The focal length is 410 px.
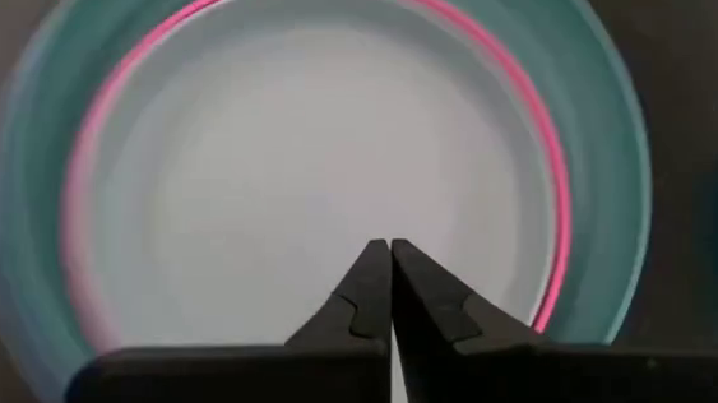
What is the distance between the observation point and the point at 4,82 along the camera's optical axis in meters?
0.19

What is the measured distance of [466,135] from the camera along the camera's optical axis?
0.660 ft

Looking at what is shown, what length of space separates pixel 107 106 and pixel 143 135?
0.02m

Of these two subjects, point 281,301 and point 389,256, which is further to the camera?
point 281,301

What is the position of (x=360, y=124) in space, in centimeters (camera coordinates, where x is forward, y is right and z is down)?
(19.5, 0.0, -3.6)

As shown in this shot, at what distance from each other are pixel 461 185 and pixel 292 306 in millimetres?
96

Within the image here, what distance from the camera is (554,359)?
3.7 cm

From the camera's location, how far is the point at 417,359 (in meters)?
0.08

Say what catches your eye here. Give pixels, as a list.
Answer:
- pale plate [309, 160]

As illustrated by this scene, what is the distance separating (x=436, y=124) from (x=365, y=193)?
4.8 cm

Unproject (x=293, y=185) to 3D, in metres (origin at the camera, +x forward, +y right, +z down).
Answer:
(0.189, -0.030, -0.007)

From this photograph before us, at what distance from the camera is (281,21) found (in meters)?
0.18

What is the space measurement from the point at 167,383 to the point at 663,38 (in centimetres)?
30.3

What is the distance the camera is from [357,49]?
195mm

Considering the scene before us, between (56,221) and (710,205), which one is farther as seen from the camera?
(710,205)

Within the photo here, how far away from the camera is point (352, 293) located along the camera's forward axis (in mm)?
74

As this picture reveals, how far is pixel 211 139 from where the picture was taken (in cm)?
18.5

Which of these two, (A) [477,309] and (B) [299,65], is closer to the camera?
(A) [477,309]
